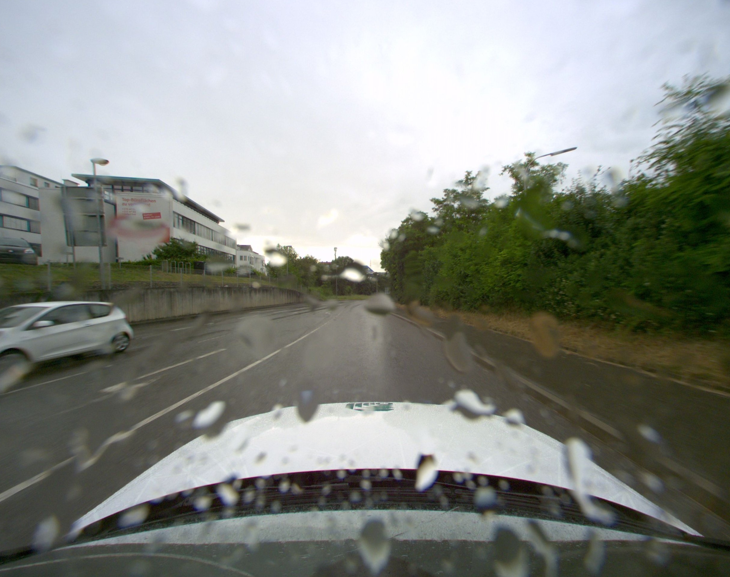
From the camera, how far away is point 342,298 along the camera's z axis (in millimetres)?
69888

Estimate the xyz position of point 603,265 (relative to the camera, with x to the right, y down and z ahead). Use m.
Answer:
(5.91, -0.57, 7.18)

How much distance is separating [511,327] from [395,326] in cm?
503

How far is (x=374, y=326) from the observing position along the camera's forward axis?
45.6ft

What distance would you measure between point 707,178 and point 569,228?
397cm

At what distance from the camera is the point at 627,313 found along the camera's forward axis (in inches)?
249

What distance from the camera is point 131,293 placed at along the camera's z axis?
15.4 meters

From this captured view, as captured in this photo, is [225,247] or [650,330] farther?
[225,247]

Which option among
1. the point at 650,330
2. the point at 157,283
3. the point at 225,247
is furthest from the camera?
the point at 225,247

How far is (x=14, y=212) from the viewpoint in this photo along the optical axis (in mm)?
41593

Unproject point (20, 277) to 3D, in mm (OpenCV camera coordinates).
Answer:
(-14344, -458, 12094)

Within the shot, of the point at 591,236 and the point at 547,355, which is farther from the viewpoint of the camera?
the point at 591,236

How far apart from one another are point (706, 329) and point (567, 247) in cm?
464

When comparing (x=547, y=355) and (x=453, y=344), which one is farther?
(x=453, y=344)

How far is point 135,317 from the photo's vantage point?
28.8 ft

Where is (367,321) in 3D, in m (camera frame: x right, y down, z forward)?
(0.15, 1.85, 16.34)

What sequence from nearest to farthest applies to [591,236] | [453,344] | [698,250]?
[698,250] < [453,344] < [591,236]

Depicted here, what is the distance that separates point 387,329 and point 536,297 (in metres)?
5.72

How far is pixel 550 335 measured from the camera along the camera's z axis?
788 centimetres

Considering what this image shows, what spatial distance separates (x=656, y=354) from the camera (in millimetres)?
5155

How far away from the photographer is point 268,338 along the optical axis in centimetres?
1037

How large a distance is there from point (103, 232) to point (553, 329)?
63.4 ft

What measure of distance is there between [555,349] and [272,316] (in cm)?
1734
